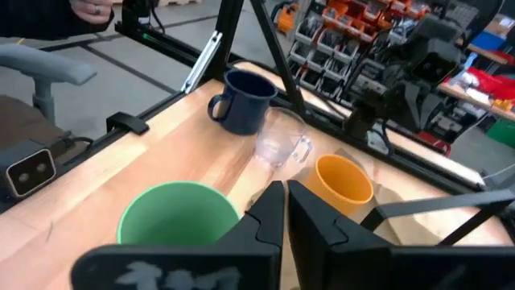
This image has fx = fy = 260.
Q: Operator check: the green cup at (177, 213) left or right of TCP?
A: Left, no doubt.
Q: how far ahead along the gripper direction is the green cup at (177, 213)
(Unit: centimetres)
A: I'd say 9.4 cm.
